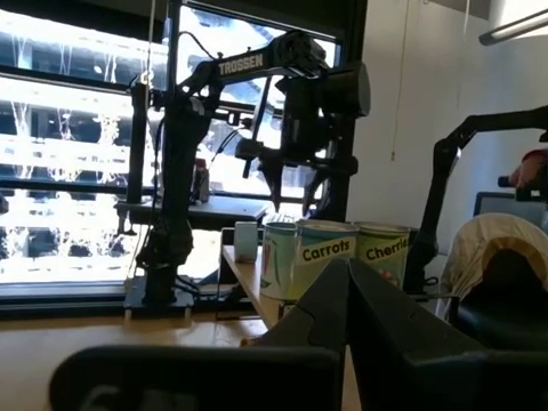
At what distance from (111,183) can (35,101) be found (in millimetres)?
695

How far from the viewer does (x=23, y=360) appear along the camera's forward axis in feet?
1.82

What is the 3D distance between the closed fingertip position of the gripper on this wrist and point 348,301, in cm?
2.9

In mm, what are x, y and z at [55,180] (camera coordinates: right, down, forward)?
(-1464, -165, 2626)

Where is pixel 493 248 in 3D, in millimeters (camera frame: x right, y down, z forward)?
(1049, 204, 1658)

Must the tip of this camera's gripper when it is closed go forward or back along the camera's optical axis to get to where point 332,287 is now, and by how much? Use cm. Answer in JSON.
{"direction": "back", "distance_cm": 2.6}

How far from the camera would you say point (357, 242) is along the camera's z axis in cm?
38.2

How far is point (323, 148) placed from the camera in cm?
55.2

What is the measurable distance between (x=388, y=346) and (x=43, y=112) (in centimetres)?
301.7

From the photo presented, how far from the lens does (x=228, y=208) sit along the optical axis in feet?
4.20

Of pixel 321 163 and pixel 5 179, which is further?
pixel 5 179

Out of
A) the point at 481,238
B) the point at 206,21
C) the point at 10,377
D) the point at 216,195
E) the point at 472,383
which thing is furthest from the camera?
the point at 206,21

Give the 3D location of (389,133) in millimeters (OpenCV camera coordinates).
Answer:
(839, -523, 2597)

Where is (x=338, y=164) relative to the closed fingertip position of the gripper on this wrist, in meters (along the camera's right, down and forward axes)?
(0.080, -0.083, 0.457)

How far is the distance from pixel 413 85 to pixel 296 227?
101.42 inches

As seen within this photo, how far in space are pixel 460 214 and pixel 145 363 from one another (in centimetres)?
296.8

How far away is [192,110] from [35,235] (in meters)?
2.45

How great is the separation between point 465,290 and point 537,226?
0.66m

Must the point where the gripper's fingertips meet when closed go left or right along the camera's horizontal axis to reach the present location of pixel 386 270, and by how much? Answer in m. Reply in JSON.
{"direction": "right", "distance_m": 0.100}

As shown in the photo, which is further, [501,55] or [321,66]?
[501,55]

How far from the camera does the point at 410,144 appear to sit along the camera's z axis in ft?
8.59

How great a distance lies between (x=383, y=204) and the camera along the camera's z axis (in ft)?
8.67

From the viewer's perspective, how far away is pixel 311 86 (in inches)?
21.85

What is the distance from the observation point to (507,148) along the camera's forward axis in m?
2.59

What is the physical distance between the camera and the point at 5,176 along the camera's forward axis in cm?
258.5

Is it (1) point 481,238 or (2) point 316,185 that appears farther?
(1) point 481,238

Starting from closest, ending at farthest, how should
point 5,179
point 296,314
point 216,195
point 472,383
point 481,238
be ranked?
point 472,383
point 296,314
point 216,195
point 481,238
point 5,179
